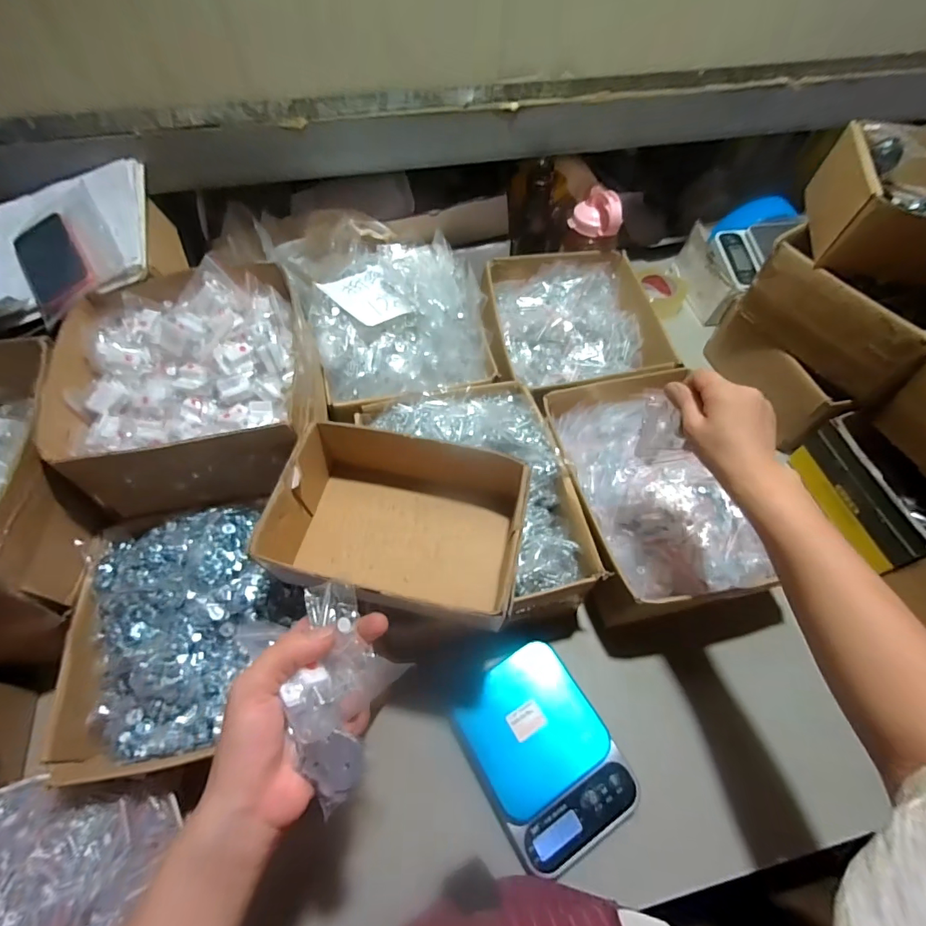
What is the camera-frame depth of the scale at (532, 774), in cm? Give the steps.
Opposite edges: (494, 664), (592, 848)
Real size across the view: about 23.4 cm
Apparent size = sqrt((592 - 494)^2 + (848 - 664)^2) = 208 px
Focal length: about 460 px
Depth = focal length * real size / apparent size = 460 * 23.4 / 208 = 51.8 cm
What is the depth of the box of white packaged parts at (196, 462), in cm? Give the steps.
Opposite edges: (38, 409), (327, 409)
Real size across the view: about 38.0 cm
Apparent size = 327 - 38 = 289 px
Depth = focal length * real size / apparent size = 460 * 38.0 / 289 = 60.5 cm
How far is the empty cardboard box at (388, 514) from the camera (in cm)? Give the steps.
Opposite edges: (272, 491), (519, 551)
Real size across the view: about 28.0 cm
Apparent size = sqrt((519 - 272)^2 + (551 - 491)^2) = 254 px
Depth = focal length * real size / apparent size = 460 * 28.0 / 254 = 50.7 cm
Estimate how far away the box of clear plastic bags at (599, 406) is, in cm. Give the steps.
Opposite edges: (629, 376), (688, 609)
Real size across the view: about 33.6 cm
Apparent size = sqrt((688 - 629)^2 + (609 - 376)^2) = 240 px
Depth = focal length * real size / apparent size = 460 * 33.6 / 240 = 64.4 cm
